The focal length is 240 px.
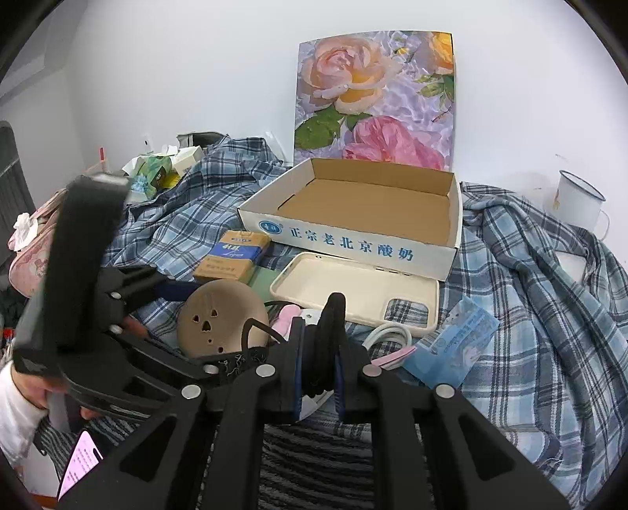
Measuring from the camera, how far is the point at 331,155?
1.348 ft

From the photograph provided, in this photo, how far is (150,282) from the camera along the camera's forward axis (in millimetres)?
159

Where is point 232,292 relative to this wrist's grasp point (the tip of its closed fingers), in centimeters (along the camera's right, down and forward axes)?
(-6.3, -1.3, 4.8)

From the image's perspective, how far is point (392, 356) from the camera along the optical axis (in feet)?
0.487

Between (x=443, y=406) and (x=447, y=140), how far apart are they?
1.213 feet

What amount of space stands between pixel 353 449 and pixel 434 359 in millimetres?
73

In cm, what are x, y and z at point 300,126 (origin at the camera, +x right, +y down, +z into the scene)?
(-2.5, -26.6, 41.9)

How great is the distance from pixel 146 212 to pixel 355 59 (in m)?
0.496

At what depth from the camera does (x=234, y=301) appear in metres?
0.174

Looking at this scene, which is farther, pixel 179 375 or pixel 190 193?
pixel 190 193

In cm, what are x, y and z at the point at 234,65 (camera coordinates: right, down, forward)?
(-20.3, -51.0, 44.3)

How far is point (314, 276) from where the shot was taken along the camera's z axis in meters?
0.235

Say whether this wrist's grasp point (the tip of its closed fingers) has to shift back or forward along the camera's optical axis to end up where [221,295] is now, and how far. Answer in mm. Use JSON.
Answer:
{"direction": "forward", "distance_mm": 48}

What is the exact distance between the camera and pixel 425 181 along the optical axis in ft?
1.015

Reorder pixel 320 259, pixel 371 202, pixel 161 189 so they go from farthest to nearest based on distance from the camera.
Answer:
pixel 161 189 > pixel 371 202 > pixel 320 259

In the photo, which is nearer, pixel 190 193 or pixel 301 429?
pixel 301 429

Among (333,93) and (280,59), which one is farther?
(280,59)

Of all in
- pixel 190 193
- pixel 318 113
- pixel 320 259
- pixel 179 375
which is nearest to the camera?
pixel 179 375

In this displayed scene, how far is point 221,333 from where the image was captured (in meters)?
0.166

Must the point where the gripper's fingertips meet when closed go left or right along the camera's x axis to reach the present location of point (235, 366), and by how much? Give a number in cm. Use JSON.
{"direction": "left", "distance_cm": 4.6}

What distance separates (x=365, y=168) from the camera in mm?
348

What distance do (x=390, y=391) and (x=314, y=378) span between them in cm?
3.5

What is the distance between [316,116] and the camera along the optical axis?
394 millimetres

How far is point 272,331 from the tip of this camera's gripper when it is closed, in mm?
45

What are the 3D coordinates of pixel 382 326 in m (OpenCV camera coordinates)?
(0.048, 0.045, 0.159)

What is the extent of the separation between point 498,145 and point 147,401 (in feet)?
1.864

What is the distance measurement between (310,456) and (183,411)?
0.092 m
